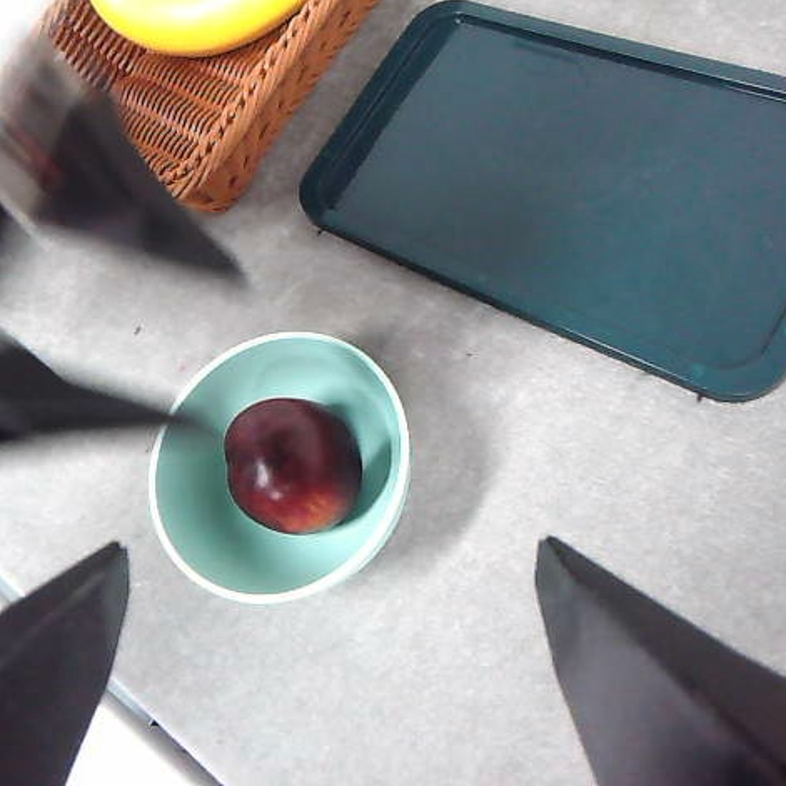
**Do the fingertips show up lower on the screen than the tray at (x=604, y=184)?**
Yes.

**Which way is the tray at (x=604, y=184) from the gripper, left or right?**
Horizontally, the tray at (x=604, y=184) is offset from the gripper to the right.

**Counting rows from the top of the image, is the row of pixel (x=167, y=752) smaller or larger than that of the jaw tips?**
The row number is larger for pixel (x=167, y=752).

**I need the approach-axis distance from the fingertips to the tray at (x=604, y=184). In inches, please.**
Moving straight along its axis, the tool tip reaches the level of the tray at (x=604, y=184) after 11.2 inches.

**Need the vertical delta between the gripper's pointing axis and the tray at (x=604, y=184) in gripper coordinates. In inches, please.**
From the hand camera's perspective, the tray at (x=604, y=184) is offset from the gripper centerline by 1.1 inches up.

